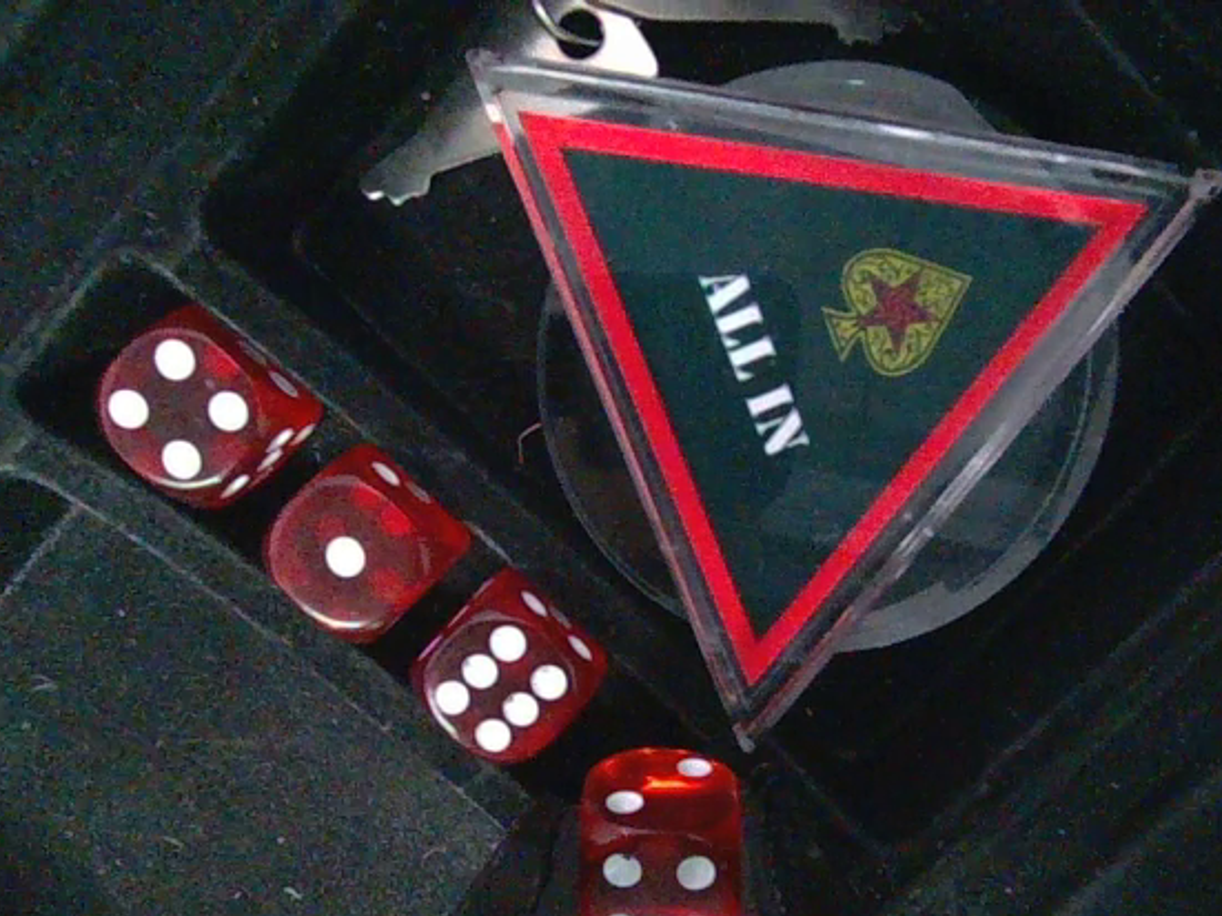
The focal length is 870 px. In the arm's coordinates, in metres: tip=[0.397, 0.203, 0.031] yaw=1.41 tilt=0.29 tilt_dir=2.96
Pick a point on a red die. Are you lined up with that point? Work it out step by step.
Red die: pixel (662, 855)
Going straight down, the gripper lands at: (654, 838)
Error right in the image: about 0.001 m
Error up in the image: about 0.008 m
Image right, in the arm's axes = (cos(yaw), sin(yaw)) = (cos(1.41), sin(1.41)) = (0.160, 0.987)
Image up, in the arm's axes = (-sin(yaw), cos(yaw)) = (-0.987, 0.160)
Move = error right * image right + error up * image up = 0.001 * (0.160, 0.987) + 0.008 * (-0.987, 0.160) = (-0.008, 0.002) m
New position = tip + move = (0.397, 0.203) + (-0.008, 0.002) = (0.389, 0.205) m
Length of the move = sqrt((-0.008)^2 + 0.002^2) = 0.008 m
Lined up (within 0.02 m)? 0.008 < 0.02, so yes
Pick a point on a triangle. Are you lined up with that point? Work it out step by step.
Triangle: pixel (821, 333)
Going straight down, the gripper lands at: (654, 838)
Error right in the image: about 0.017 m
Error up in the image: about 0.054 m
Image right, in the arm's axes = (cos(yaw), sin(yaw)) = (cos(1.41), sin(1.41)) = (0.160, 0.987)
Image up, in the arm's axes = (-sin(yaw), cos(yaw)) = (-0.987, 0.160)
Move = error right * image right + error up * image up = 0.017 * (0.160, 0.987) + 0.054 * (-0.987, 0.160) = (-0.051, 0.025) m
New position = tip + move = (0.397, 0.203) + (-0.051, 0.025) = (0.346, 0.228) m
Length of the move = sqrt((-0.051)^2 + 0.025^2) = 0.057 m
Lined up (within 0.02 m)? 0.057 >= 0.02, so no
